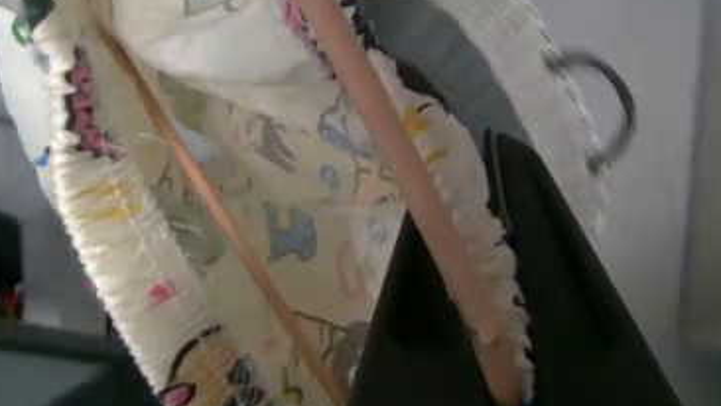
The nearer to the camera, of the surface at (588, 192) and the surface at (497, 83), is the surface at (588, 192).
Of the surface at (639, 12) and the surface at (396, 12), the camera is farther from the surface at (639, 12).
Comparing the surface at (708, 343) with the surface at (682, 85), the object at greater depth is the surface at (682, 85).
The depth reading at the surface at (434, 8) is 0.85 m.
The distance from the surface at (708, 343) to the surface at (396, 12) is 0.88 m.
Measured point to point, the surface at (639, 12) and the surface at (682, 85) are 0.19 m apart.
